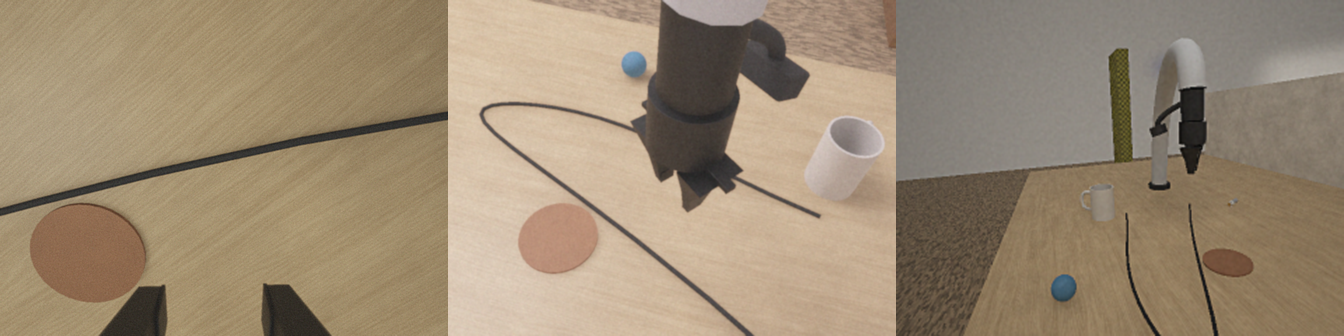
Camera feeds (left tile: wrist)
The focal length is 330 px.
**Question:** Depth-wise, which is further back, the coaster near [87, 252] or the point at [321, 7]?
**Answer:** The coaster near [87, 252]

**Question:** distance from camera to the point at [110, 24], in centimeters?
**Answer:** 22.7 cm

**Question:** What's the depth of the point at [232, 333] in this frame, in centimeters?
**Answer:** 31.6 cm

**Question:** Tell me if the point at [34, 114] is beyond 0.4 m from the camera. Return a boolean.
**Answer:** False

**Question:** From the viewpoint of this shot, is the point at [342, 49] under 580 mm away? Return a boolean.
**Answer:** True

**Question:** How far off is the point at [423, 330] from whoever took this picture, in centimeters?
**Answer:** 31.8 cm

